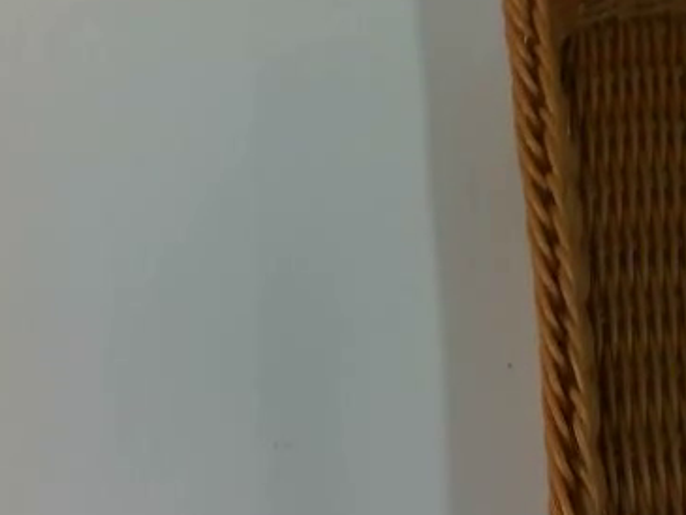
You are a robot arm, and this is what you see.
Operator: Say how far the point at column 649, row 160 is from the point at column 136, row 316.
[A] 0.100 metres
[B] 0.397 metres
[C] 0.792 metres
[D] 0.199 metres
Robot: D
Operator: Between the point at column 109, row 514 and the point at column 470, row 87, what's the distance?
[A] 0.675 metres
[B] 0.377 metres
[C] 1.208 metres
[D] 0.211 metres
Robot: D
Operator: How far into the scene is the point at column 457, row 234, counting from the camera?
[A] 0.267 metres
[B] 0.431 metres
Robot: B
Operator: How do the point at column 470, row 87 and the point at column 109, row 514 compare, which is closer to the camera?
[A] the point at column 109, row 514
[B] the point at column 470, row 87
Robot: A
